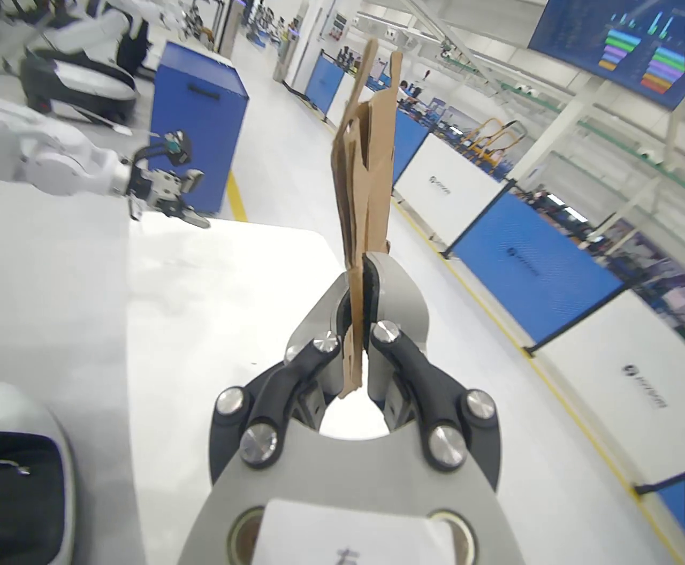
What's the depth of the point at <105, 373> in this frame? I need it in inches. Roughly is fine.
38
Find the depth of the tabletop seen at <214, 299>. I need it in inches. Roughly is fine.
24
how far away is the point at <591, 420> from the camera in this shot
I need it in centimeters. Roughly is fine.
227
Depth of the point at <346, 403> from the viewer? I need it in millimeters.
599
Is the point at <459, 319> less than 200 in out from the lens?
Yes.
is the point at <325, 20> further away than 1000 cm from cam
No.
